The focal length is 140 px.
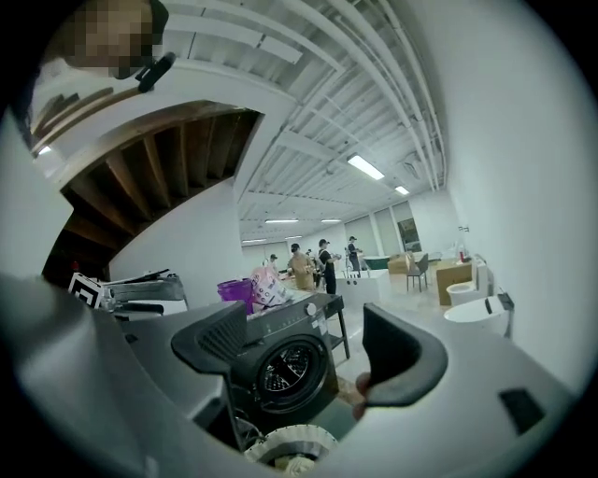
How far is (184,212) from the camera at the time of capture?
1.531m

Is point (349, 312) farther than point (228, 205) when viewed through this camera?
Yes

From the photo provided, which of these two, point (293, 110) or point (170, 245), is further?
point (170, 245)

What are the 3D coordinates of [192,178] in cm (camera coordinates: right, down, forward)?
(-138.1, -71.2, 143.9)

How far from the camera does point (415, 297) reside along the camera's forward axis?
2.325 metres

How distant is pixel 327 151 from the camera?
1.927 m

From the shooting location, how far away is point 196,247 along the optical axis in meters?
1.582

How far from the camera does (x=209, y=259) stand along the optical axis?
1670mm

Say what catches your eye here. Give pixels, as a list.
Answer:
- round glass door (289, 370)

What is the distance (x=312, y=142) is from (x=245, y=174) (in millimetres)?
1060

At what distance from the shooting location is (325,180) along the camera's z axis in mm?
3011

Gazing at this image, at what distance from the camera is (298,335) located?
62.7cm

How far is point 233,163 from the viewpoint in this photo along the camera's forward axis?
6.009ft

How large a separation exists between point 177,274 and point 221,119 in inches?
69.72

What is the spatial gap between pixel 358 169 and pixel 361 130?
0.808m

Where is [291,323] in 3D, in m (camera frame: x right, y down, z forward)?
(-0.053, 0.433, 0.625)

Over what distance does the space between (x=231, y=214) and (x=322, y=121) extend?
5.917 feet
